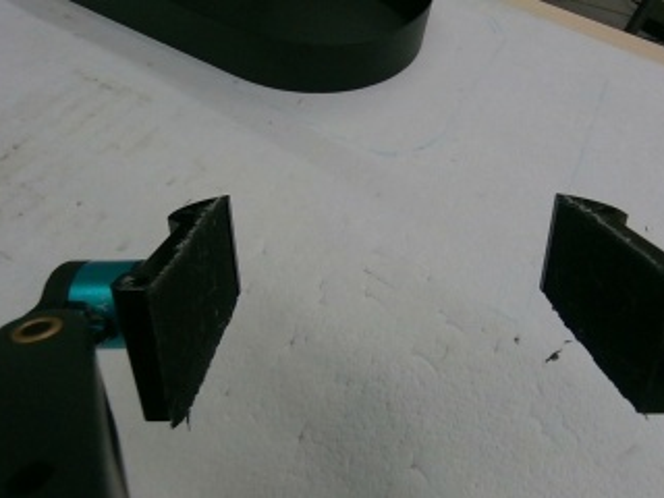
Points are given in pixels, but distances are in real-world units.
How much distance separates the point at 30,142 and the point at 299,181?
0.416ft

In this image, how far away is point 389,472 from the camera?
0.467 ft

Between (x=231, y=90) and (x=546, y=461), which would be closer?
(x=546, y=461)

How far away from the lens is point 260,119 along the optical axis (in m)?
0.236

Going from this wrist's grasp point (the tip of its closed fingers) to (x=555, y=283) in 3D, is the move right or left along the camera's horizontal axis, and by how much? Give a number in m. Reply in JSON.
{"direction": "right", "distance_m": 0.041}

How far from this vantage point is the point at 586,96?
0.881ft

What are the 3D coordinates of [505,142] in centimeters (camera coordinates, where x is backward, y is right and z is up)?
(-23.9, 9.4, 5.8)

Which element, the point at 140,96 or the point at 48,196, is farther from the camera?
the point at 140,96

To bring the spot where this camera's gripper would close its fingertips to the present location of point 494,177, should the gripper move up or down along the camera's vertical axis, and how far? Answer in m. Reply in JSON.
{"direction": "up", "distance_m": 0.042}

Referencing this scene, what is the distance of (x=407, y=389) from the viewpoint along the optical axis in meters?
0.158

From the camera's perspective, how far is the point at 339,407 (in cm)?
15.3

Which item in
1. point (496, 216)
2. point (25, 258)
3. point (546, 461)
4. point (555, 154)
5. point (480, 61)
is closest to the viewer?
point (546, 461)

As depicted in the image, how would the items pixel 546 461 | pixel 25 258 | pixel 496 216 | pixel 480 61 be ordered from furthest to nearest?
pixel 480 61 > pixel 496 216 > pixel 25 258 > pixel 546 461

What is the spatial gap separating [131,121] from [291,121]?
0.259ft

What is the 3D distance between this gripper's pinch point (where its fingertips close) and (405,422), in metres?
0.066

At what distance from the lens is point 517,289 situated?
0.185 meters

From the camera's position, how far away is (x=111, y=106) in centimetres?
23.4

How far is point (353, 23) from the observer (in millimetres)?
295

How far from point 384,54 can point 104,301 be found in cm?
21.2

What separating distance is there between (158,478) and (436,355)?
0.100 m

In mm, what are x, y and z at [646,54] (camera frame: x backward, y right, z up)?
(-317, 231, 142)

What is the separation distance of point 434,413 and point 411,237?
0.076m

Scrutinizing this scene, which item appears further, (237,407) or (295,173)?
(295,173)

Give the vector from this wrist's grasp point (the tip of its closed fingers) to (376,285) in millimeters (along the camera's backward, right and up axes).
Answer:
(-70, 4, -8)

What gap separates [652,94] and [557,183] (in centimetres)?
12.3

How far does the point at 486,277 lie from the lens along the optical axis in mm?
187

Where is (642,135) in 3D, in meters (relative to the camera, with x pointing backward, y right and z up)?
(-0.250, 0.180, 0.066)
